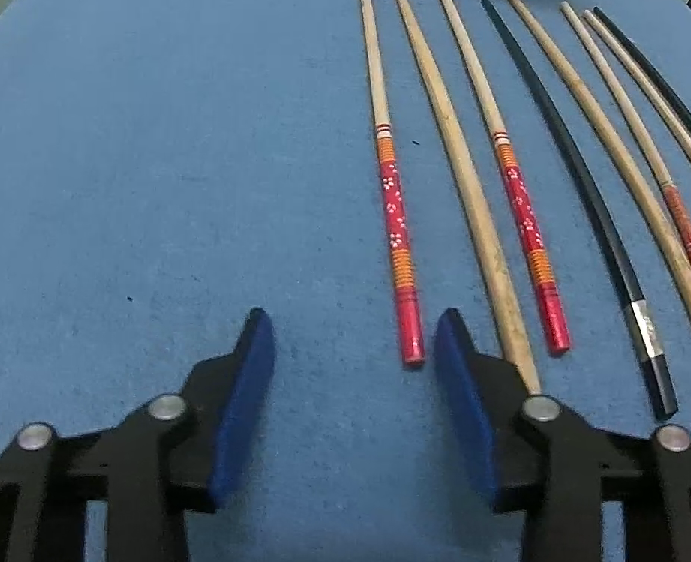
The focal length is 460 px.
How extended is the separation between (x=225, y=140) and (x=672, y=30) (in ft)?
1.073

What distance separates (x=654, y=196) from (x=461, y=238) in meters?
0.088

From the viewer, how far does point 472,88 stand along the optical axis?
0.601 feet

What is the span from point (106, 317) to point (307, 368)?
0.063 metres

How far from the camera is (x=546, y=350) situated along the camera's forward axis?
12.8 cm

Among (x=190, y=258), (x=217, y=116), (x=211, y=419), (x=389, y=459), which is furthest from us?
(x=217, y=116)

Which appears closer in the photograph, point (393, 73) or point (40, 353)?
point (40, 353)

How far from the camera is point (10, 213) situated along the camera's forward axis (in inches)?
5.60

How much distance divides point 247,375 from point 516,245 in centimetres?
9.6

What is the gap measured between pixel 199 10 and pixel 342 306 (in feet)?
0.603

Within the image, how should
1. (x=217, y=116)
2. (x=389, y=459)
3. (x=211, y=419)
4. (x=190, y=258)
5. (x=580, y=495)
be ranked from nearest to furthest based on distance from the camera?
(x=580, y=495) → (x=211, y=419) → (x=389, y=459) → (x=190, y=258) → (x=217, y=116)

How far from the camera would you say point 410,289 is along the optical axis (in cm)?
13.2

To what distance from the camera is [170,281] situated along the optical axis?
0.135 metres

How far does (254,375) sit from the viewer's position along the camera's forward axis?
4.12 inches

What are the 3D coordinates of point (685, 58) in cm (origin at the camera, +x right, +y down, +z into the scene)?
(23.2, -14.1, 22.2)

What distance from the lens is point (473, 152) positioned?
0.164 meters

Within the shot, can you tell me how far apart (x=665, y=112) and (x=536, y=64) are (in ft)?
0.245

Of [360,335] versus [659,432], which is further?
[360,335]

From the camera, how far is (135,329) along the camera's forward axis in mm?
126

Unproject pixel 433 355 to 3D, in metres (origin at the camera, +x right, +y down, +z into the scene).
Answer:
(0.024, 0.021, 0.125)

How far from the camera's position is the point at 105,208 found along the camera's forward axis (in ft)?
0.478

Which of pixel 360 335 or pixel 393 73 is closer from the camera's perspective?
pixel 360 335

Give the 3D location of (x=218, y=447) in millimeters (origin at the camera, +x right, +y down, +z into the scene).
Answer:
(-22, 30, 76)
